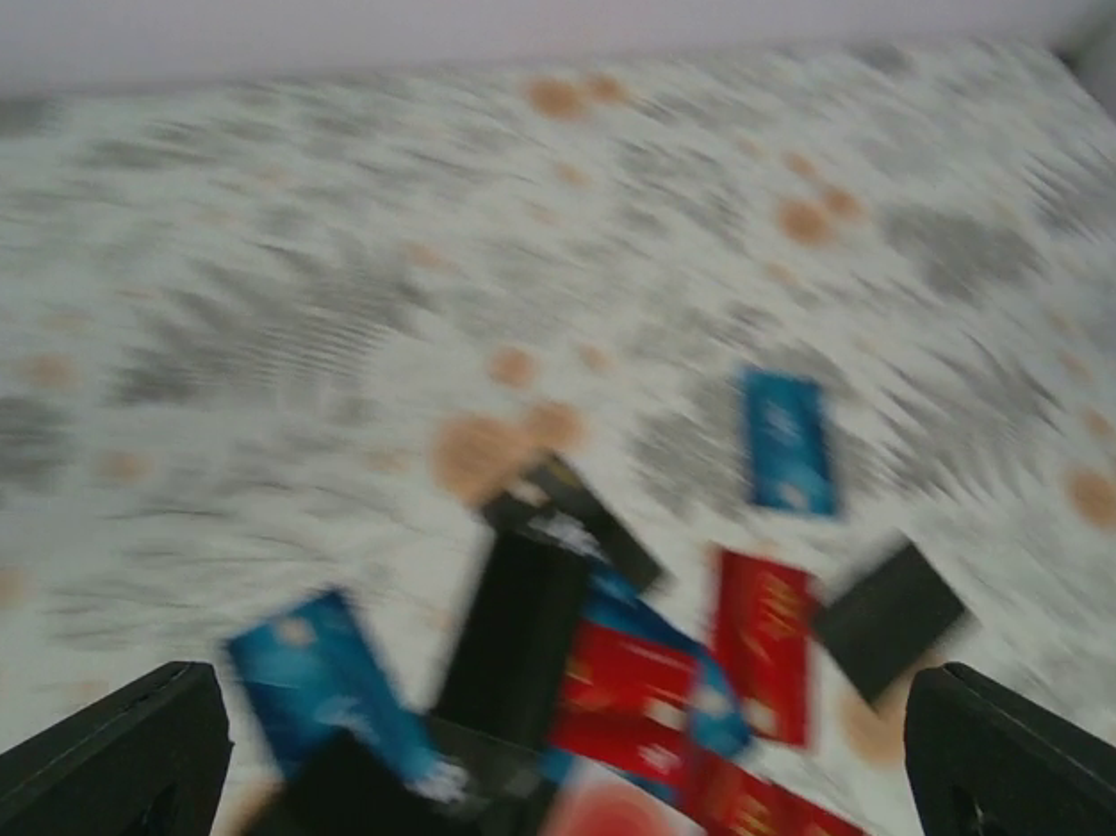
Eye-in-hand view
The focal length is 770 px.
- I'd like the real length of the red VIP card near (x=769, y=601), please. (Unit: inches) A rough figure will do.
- Around 3 in.
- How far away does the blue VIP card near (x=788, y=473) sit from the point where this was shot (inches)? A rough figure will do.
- Around 16 in.
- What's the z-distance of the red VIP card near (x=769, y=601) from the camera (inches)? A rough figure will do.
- Around 14 in.
